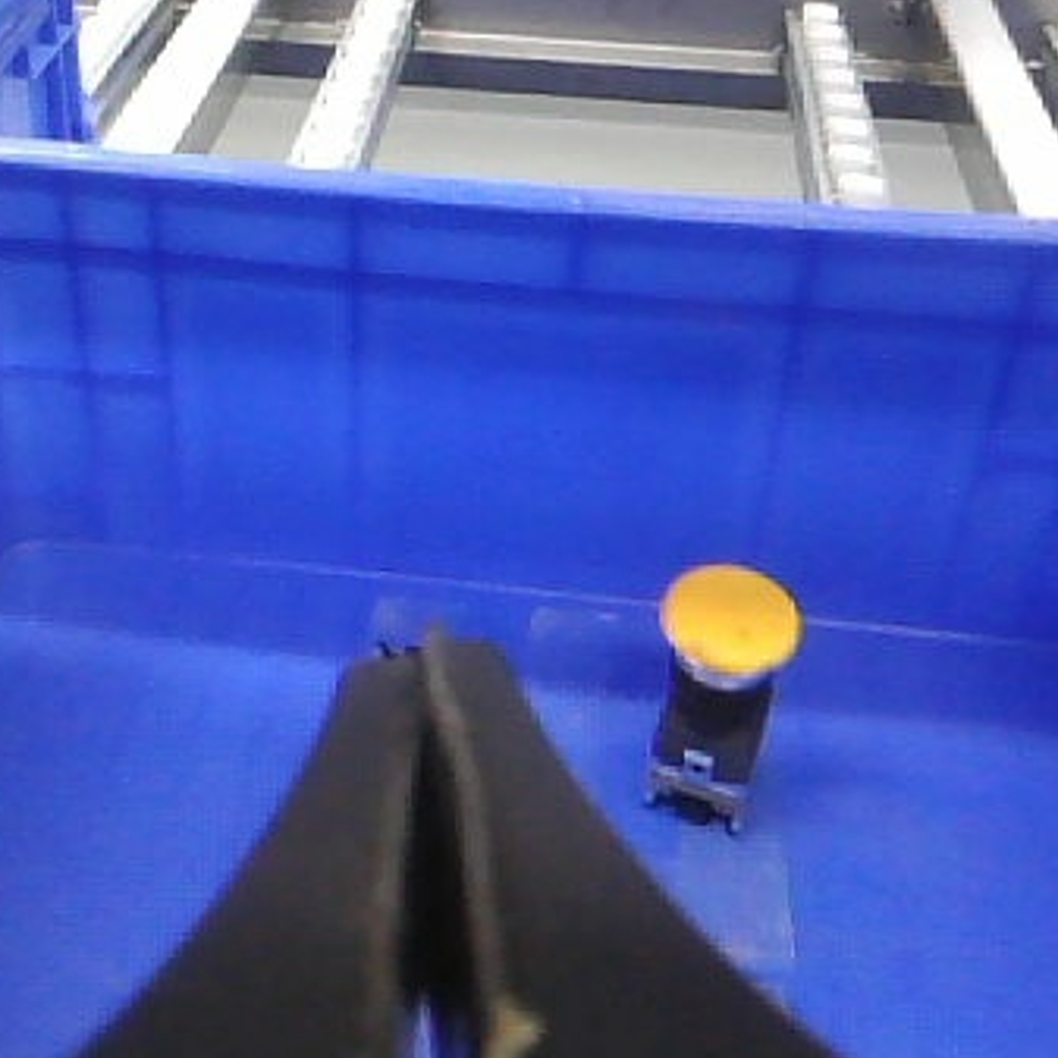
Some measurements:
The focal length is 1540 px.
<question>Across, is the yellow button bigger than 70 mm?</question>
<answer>no</answer>
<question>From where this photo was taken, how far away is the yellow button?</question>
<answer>438 mm</answer>
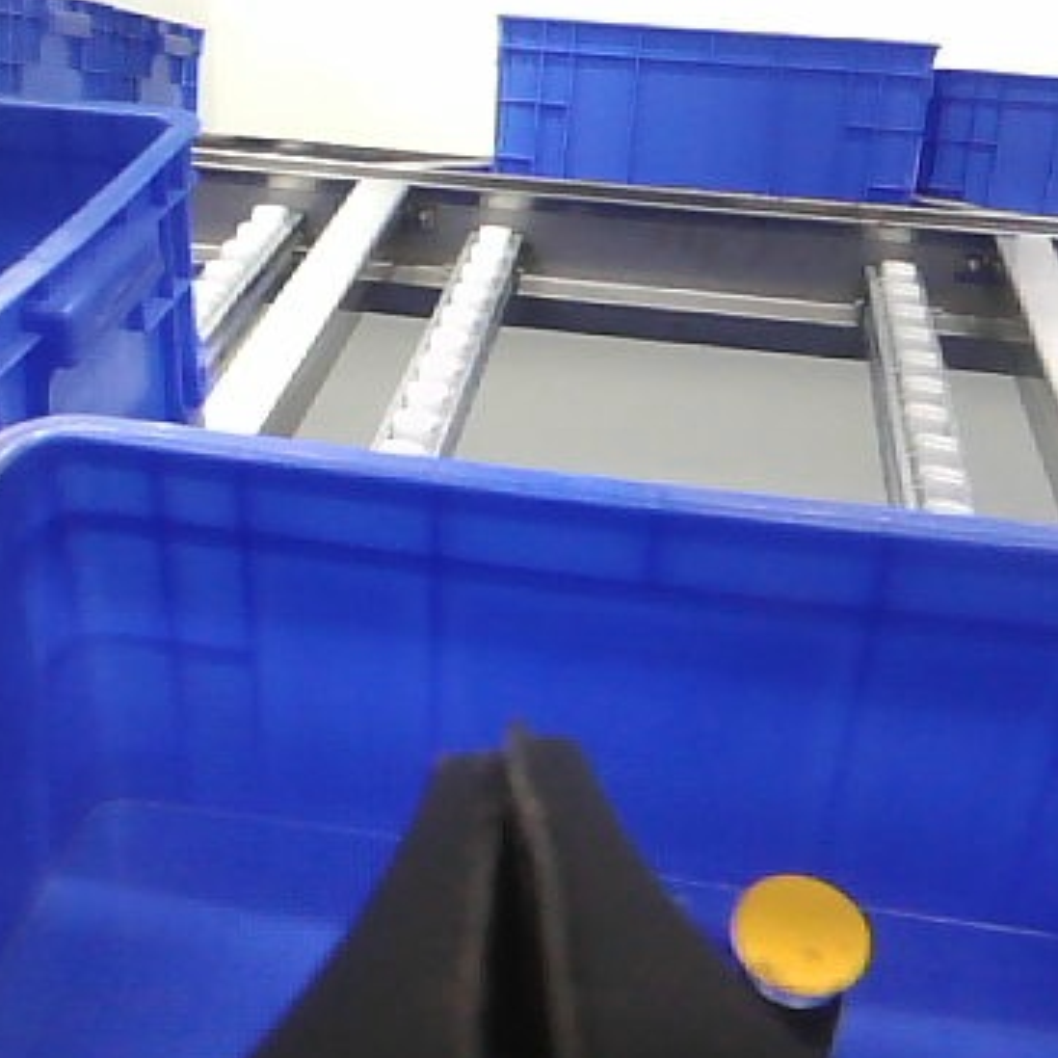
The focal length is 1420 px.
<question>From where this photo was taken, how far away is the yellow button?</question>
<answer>402 mm</answer>
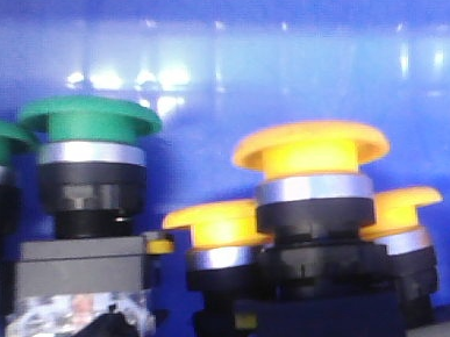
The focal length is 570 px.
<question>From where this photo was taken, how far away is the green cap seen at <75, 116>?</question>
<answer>153 mm</answer>
